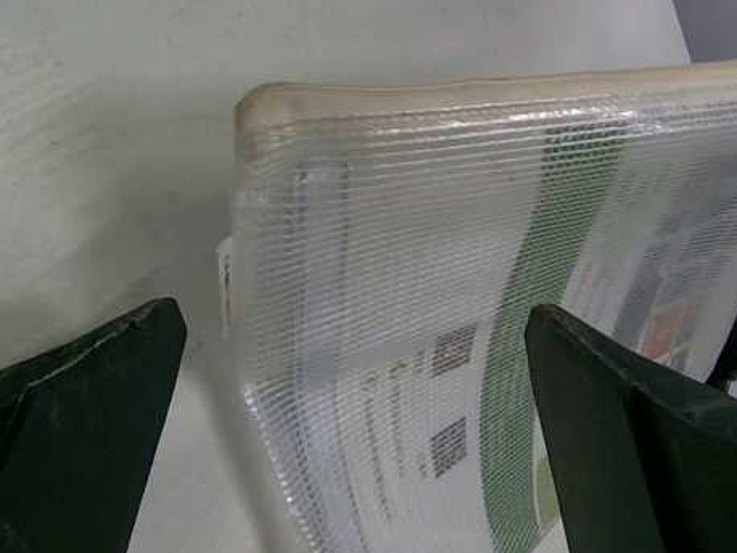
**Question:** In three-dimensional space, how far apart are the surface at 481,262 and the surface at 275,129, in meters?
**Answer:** Somewhere around 0.10 m.

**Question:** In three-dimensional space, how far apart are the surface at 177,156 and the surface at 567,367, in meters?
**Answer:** Somewhere around 0.12 m.

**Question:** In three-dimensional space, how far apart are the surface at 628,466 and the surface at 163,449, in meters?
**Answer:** Somewhere around 0.13 m.

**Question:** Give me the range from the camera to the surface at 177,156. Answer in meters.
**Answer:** It's roughly 0.18 m from the lens.

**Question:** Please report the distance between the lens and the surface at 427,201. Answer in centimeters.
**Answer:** The camera is 18 cm from the surface at 427,201.

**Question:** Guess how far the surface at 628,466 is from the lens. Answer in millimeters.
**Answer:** The surface at 628,466 sits about 91 mm away.

